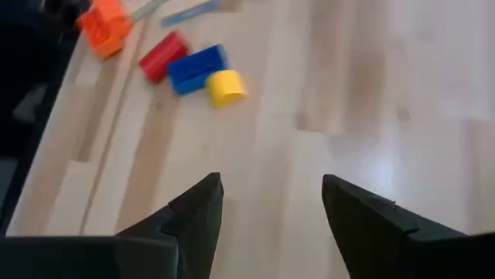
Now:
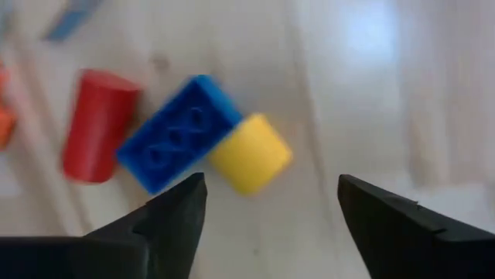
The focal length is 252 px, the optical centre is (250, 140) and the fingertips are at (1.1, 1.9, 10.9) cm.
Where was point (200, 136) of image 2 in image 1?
[208, 68]
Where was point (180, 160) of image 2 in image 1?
[195, 74]
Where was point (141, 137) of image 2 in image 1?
[182, 62]
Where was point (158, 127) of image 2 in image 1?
[193, 60]
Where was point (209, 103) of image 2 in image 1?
[218, 56]
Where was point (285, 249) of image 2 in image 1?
[222, 150]
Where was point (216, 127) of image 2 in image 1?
[217, 66]
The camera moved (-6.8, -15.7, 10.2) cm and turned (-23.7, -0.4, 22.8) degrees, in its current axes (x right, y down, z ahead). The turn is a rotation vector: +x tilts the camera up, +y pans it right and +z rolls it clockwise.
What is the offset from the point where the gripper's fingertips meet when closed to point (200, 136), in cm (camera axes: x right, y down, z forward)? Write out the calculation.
Match in image 1: (208, 68)
Lens distortion: small
Without the rotation = (208, 68) rotated by (23.7, 0.4, -22.8) degrees = (147, -35)
Shift in y = -35 - 136 = -171 px
Pixels from centre = -35 - 140 = -175 px
Depth = (focal length * move down - pixels from centre * move ahead) / shift = (252 * (-15.7) - (-175) * 10.2) / (-171) = (-3956.4 - (-1785)) / (-171) = -2171.4 / (-171) = 12.7 cm
Right of the camera = (x - centre x) * depth / focal length = (200 - 250) * 12.7 / 252 = -2.5 cm
Down from the camera = (y - centre y) * depth / focal length = (136 - 140) * 12.7 / 252 = -0.2 cm
Offset = (right, down, depth) - fingertips = (-2.5, -0.2, 12.7) - (1.1, 1.9, 10.9) = (-3.6, -2.1, 1.8) cm
If I closed now, would that point be between the fingertips? no
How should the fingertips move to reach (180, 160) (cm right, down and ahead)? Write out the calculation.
Match in image 1: (195, 74)
Lens distortion: small
Without the rotation = (195, 74) rotated by (23.7, 0.4, -22.8) degrees = (137, -20)
Shift in y = -20 - 160 = -180 px
Pixels from centre = -20 - 140 = -160 px
Depth = (focal length * move down - pixels from centre * move ahead) / shift = (252 * (-15.7) - (-160) * 10.2) / (-180) = (-3956.4 - (-1632)) / (-180) = -2324.4 / (-180) = 12.9 cm
Right of the camera = (x - centre x) * depth / focal length = (180 - 250) * 12.9 / 252 = -3.6 cm
Down from the camera = (y - centre y) * depth / focal length = (160 - 140) * 12.9 / 252 = 1.0 cm
Offset = (right, down, depth) - fingertips = (-3.6, 1.0, 12.9) - (1.1, 1.9, 10.9) = (-4.7, -0.9, 2.0) cm
If I closed now, would that point be between the fingertips? no
